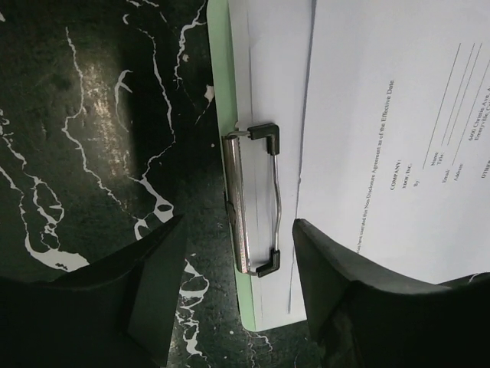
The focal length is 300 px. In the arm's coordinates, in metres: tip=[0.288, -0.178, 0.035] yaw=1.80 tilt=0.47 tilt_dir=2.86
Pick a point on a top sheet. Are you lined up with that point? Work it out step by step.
Top sheet: pixel (398, 130)
Spot straight below the gripper: (234, 207)
Gap right in the image ≈ 0.096 m
Gap up in the image ≈ 0.038 m
Image right, in the arm's axes = (cos(yaw), sin(yaw)) = (cos(1.80), sin(1.80)) = (-0.227, 0.974)
Image up, in the arm's axes = (-sin(yaw), cos(yaw)) = (-0.974, -0.227)
Move = gap right · image right + gap up · image up = 0.096 · (-0.227, 0.974) + 0.038 · (-0.974, -0.227) = (-0.059, 0.085) m
Target = tip + move = (0.288, -0.178) + (-0.059, 0.085) = (0.229, -0.093) m
Length of the move = √((-0.059)² + 0.085²) = 0.103 m
Lined up (within 0.02 m)? 0.103 ≥ 0.02, so no
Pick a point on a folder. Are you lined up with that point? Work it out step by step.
Folder: pixel (218, 77)
Spot straight below the gripper: (234, 207)
Gap right in the image ≈ -0.007 m
Gap up in the image ≈ 0.068 m
Image right, in the arm's axes = (cos(yaw), sin(yaw)) = (cos(1.80), sin(1.80)) = (-0.227, 0.974)
Image up, in the arm's axes = (-sin(yaw), cos(yaw)) = (-0.974, -0.227)
Move = gap right · image right + gap up · image up = -0.007 · (-0.227, 0.974) + 0.068 · (-0.974, -0.227) = (-0.065, -0.022) m
Target = tip + move = (0.288, -0.178) + (-0.065, -0.022) = (0.223, -0.200) m
Length of the move = √((-0.065)² + (-0.022)²) = 0.069 m
Lined up (within 0.02 m)? 0.069 ≥ 0.02, so no
